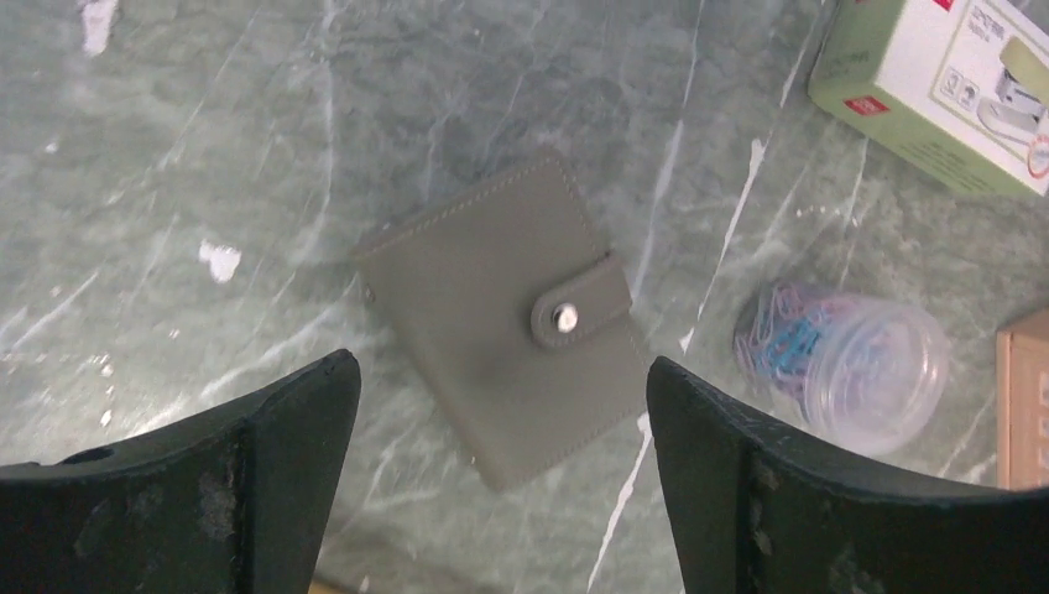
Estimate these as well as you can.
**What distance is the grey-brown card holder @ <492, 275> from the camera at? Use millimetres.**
Roughly 178 mm.

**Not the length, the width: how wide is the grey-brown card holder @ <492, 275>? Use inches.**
Roughly 3.1 in.

